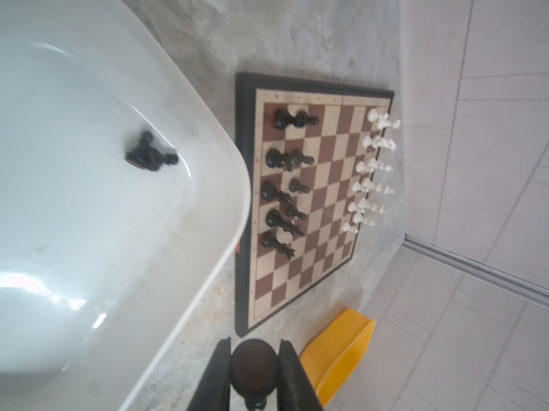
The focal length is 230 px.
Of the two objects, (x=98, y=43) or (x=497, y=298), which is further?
(x=497, y=298)

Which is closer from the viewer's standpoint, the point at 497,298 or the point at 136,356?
the point at 136,356

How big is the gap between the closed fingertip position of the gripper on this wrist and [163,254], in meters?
0.133

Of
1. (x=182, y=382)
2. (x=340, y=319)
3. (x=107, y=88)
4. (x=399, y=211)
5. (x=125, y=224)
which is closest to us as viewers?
(x=107, y=88)

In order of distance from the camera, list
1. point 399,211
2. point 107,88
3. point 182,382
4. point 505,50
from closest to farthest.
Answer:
point 107,88 → point 182,382 → point 505,50 → point 399,211

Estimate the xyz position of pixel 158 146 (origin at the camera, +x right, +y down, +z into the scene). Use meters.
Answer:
(-0.090, -0.042, 0.169)

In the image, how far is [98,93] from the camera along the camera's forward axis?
0.135 m

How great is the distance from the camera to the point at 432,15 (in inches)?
14.59

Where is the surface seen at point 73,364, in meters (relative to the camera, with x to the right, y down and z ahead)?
(-0.165, 0.122, 0.164)

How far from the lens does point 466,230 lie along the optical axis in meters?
0.671

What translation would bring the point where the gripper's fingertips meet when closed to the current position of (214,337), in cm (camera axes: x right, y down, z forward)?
(-6.7, 10.6, 19.4)

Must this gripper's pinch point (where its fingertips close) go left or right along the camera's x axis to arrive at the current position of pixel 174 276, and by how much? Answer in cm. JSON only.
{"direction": "left", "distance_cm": 6.9}

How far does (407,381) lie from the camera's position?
2.210ft

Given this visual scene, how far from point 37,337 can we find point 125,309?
0.189 feet

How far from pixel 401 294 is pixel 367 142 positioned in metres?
0.629

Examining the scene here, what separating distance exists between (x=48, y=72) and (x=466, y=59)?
50.7 cm

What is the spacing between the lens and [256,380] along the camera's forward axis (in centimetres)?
7.3

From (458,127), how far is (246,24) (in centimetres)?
45.6

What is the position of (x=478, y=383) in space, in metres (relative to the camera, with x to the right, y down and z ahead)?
(0.523, 0.431, 0.632)

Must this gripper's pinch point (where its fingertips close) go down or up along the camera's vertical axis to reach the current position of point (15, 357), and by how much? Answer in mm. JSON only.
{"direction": "down", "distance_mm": 44}

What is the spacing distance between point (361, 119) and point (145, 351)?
13.92 inches

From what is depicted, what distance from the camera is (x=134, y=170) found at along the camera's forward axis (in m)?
0.161

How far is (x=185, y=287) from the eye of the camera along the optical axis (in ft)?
0.534

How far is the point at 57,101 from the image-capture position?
12.2 cm

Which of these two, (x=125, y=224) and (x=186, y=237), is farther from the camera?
(x=186, y=237)

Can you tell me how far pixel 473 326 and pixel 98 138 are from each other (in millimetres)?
943

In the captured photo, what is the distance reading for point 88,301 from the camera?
161 mm
